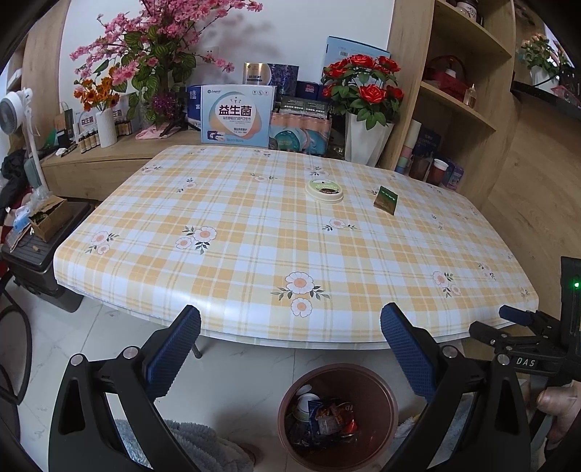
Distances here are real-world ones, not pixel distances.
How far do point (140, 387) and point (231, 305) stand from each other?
0.733ft

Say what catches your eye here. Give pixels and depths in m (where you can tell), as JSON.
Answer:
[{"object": "brown bin", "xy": [338, 414], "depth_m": 0.451}, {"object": "checked tablecloth", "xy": [254, 232], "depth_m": 0.368}, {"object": "fan", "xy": [16, 113]}, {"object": "black cart", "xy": [40, 254]}, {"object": "wooden shelf", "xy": [458, 106], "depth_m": 0.515}, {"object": "round cream lid", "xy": [324, 190], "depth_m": 0.475}]

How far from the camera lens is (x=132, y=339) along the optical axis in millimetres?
601

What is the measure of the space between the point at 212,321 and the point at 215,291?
40 millimetres

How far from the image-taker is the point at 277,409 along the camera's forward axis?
0.536 meters

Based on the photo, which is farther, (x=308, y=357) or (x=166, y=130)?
(x=166, y=130)

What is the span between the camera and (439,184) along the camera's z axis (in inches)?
30.04

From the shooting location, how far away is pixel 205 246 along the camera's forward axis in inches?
13.01

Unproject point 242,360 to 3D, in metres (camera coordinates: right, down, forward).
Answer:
(-0.151, 0.388, 0.646)

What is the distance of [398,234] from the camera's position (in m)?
0.427

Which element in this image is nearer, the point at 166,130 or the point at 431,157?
the point at 166,130

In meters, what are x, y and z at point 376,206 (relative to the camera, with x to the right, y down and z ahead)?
(0.205, -0.082, 0.494)

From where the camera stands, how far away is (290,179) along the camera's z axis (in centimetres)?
53.3

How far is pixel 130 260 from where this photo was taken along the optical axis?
28.1 cm

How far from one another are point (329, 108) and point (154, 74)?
79.4cm

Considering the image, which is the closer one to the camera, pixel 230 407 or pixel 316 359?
pixel 230 407

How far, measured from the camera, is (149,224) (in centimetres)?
34.8

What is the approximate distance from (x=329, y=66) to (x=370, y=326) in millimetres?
874
